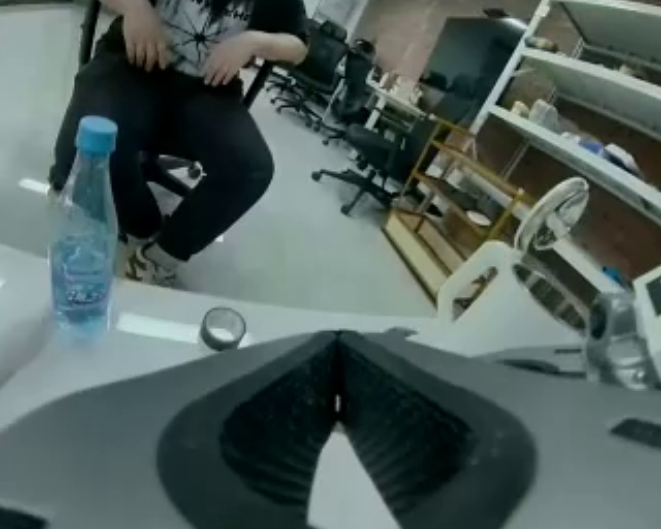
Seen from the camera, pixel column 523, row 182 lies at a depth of 6.6 ft.
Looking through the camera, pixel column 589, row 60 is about 4.9 ft away.
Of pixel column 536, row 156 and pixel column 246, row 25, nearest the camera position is pixel column 246, row 25.
